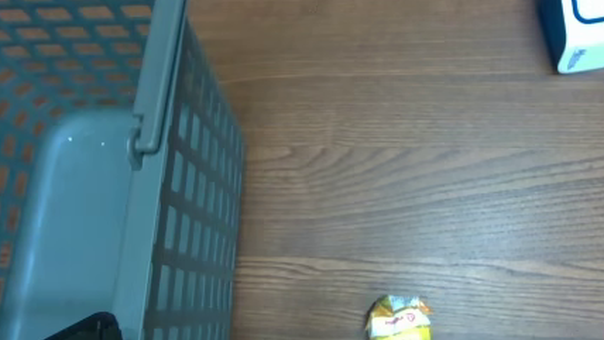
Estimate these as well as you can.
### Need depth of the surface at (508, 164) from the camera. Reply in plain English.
In camera coordinates, the surface at (508, 164) has a depth of 0.474 m.

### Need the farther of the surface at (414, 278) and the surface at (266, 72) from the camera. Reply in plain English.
In this photo, of the surface at (414, 278) and the surface at (266, 72), the more distant one is the surface at (266, 72).

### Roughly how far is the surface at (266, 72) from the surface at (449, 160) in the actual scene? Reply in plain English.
The distance of the surface at (266, 72) from the surface at (449, 160) is about 0.242 m.

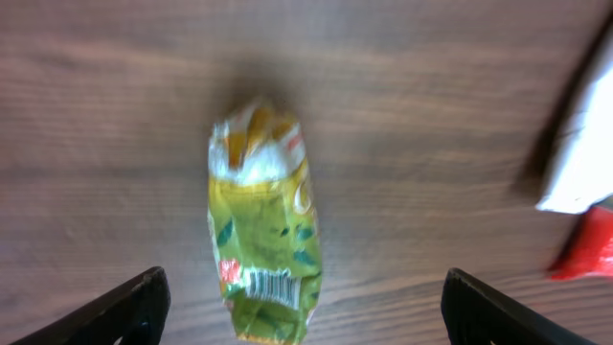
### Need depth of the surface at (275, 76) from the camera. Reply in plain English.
In camera coordinates, the surface at (275, 76) has a depth of 0.188 m.

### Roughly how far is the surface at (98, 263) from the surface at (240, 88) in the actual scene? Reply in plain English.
The distance of the surface at (98, 263) from the surface at (240, 88) is about 0.153 m.

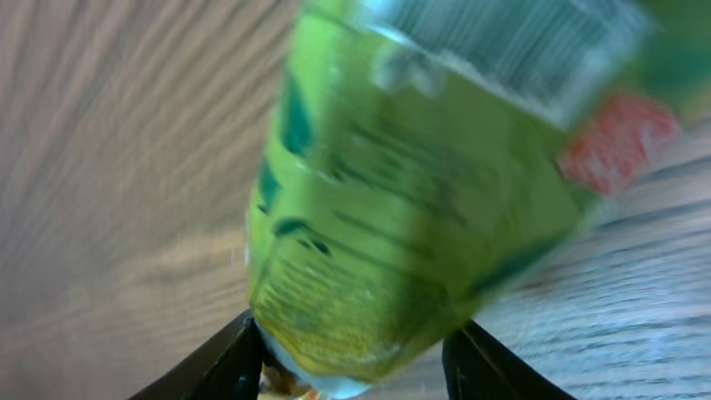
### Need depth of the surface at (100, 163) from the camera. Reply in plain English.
In camera coordinates, the surface at (100, 163) has a depth of 0.162 m.

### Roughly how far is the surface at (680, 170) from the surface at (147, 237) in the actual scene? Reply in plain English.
The distance of the surface at (680, 170) from the surface at (147, 237) is about 0.189 m.

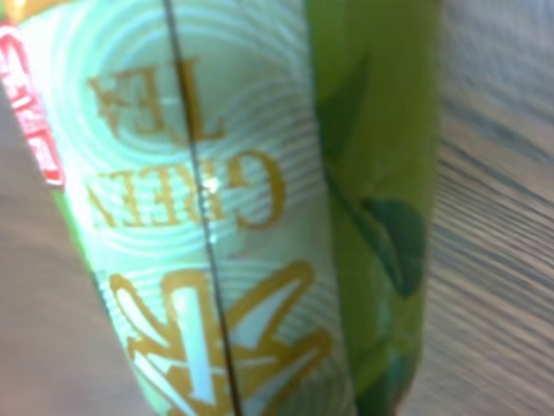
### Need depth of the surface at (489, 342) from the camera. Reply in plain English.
In camera coordinates, the surface at (489, 342) has a depth of 0.127 m.

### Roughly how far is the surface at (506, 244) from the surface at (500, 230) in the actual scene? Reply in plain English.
The distance of the surface at (506, 244) from the surface at (500, 230) is about 0.005 m.

